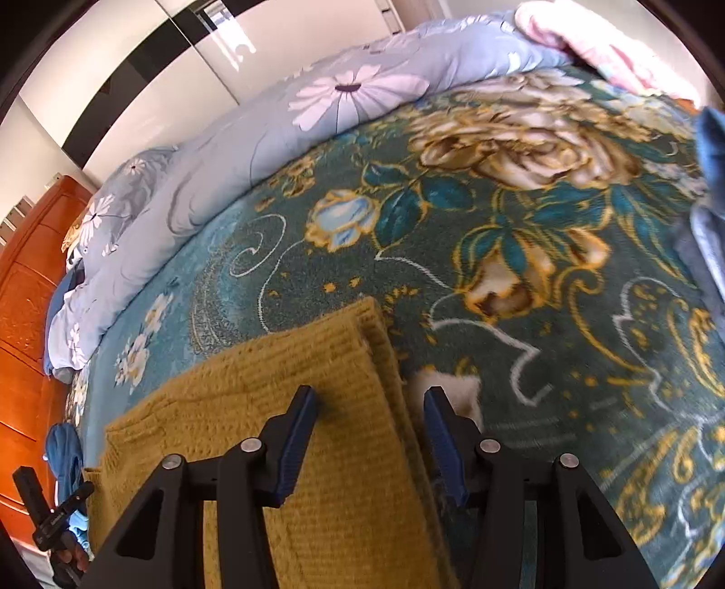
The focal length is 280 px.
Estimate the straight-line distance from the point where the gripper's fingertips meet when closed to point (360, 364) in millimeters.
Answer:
19

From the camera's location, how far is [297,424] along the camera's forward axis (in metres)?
0.09

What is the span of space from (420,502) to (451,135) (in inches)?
11.85

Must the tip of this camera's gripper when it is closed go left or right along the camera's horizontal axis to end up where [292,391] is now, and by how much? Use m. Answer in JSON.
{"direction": "left", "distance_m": 0.038}

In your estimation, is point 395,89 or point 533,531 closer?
point 533,531

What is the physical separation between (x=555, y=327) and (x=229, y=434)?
190 millimetres

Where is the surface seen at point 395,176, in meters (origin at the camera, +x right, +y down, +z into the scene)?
(0.025, -0.130, 0.229)

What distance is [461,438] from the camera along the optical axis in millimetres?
81

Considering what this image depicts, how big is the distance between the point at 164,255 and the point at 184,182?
15.2 centimetres

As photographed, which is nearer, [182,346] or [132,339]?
[182,346]

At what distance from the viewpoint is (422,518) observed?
0.292 ft

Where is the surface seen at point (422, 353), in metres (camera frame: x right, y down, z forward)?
(0.029, 0.018, 0.147)

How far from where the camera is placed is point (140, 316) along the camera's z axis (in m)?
0.37

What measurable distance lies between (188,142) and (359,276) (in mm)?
1442

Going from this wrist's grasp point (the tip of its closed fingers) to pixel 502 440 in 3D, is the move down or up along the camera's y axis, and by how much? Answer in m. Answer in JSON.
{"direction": "down", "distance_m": 0.019}

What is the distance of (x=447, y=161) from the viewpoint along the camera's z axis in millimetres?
212

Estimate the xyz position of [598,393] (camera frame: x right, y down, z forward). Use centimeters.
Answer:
(11.1, 3.5, 9.7)

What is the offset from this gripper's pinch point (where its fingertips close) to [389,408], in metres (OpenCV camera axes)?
(0.008, 0.001, -0.016)

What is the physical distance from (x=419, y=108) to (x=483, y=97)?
0.09m

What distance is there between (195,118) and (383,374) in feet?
5.77

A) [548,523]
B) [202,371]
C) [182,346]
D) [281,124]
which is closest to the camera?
[548,523]

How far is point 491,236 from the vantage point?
0.526 feet

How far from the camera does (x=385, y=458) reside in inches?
4.10

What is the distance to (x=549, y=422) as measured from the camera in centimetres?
10.3

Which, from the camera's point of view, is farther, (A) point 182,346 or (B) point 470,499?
(A) point 182,346

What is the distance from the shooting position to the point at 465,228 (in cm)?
17.1

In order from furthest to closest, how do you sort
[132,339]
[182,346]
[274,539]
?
[132,339] > [182,346] > [274,539]
